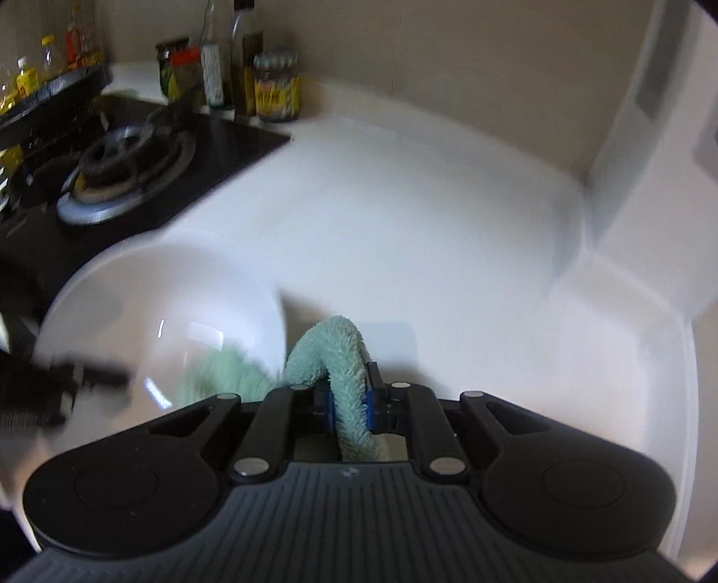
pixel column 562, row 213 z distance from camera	355 mm.
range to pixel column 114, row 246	288 mm.
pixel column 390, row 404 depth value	97 mm.
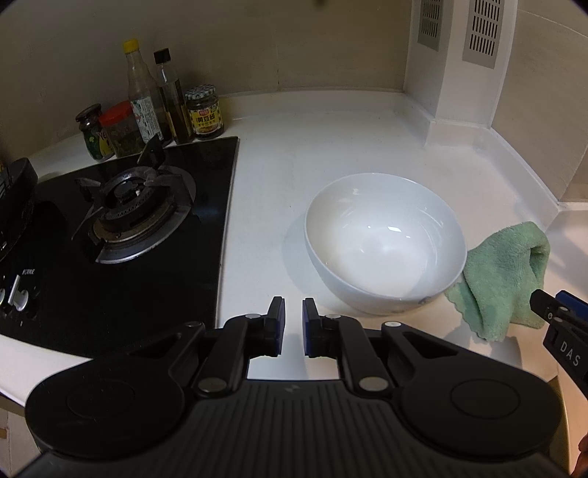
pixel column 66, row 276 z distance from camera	290 mm.
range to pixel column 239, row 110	533 mm.
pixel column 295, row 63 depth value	472 mm.
